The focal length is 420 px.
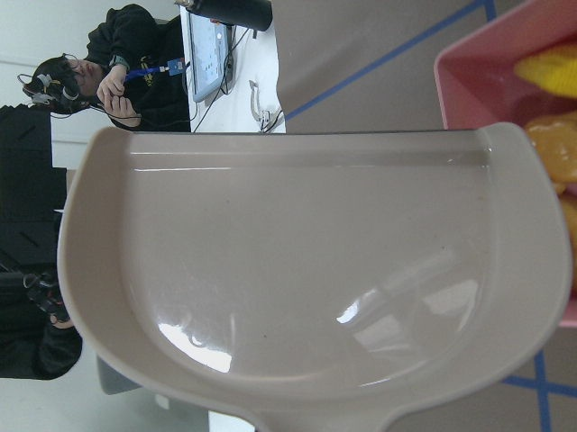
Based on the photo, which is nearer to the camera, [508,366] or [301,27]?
[508,366]

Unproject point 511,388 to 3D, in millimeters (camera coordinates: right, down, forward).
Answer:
(234, 179, 439)

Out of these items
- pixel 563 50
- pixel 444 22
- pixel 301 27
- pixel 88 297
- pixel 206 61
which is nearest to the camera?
pixel 88 297

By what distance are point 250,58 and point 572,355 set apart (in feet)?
3.116

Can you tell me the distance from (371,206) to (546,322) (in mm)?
97

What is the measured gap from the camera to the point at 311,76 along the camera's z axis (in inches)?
27.93

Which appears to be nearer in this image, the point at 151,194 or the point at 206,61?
the point at 151,194

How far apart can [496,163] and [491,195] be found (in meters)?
0.019

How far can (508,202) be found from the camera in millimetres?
225

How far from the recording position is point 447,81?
1.287 feet

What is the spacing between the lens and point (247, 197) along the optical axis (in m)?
0.232

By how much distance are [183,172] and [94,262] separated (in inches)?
2.66

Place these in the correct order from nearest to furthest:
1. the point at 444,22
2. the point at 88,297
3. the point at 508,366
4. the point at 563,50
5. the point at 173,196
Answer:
the point at 508,366 < the point at 88,297 < the point at 173,196 < the point at 563,50 < the point at 444,22

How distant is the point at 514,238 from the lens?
21.7 centimetres

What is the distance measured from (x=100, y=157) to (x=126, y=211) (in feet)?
0.108

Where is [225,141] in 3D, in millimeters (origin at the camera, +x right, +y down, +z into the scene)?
(-36, -44, 240)

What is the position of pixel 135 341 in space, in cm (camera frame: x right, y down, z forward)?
(-7.4, 5.9, 20.2)

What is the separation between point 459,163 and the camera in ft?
0.781

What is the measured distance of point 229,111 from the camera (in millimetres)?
1184

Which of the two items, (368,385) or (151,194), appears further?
(151,194)

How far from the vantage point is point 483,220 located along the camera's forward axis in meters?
0.228

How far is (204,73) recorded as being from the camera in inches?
50.25
